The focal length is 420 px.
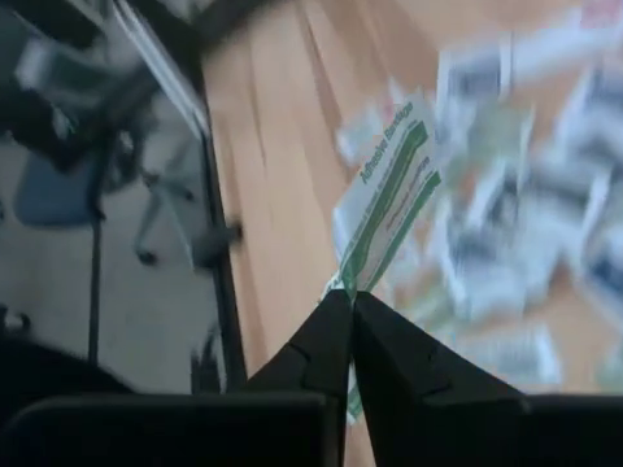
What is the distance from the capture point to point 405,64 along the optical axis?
33.8cm

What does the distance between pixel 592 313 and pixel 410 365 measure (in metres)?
0.202

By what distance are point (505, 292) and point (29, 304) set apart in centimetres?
268.7

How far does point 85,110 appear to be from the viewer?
581 millimetres

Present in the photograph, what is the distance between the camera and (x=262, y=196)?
0.382 m

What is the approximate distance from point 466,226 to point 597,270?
0.233ft

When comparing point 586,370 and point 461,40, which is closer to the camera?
point 586,370

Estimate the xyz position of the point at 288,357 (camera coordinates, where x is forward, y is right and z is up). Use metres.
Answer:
(0.070, -0.004, -0.021)

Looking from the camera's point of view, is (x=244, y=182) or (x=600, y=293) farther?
(x=244, y=182)

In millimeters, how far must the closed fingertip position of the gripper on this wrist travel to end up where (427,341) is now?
35

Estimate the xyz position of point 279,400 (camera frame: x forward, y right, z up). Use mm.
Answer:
(35, -3, -14)

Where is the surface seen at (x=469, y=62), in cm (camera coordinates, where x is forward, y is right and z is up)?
(30.5, 11.4, 12.4)

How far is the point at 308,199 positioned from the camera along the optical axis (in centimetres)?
35.1

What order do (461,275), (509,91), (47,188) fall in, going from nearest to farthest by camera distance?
(461,275) < (509,91) < (47,188)

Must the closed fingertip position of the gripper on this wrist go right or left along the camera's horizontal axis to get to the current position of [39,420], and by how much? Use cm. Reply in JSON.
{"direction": "left", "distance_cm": 3.3}

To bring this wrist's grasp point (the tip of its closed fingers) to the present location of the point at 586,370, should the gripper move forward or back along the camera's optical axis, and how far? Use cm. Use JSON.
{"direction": "forward", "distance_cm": 10.4}

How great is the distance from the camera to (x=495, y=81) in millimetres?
288

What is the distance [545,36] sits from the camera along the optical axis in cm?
27.9

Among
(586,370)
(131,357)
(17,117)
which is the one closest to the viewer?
(586,370)

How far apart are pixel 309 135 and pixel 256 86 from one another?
109 millimetres

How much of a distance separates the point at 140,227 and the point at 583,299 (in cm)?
193.2

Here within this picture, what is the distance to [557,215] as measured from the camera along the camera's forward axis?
23.0 cm

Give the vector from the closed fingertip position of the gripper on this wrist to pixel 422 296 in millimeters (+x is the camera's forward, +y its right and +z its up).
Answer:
(163, 61, -22)

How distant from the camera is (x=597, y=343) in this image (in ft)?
0.701

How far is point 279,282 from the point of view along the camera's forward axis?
342 mm

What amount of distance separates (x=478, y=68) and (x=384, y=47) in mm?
90

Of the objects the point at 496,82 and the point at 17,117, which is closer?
the point at 496,82
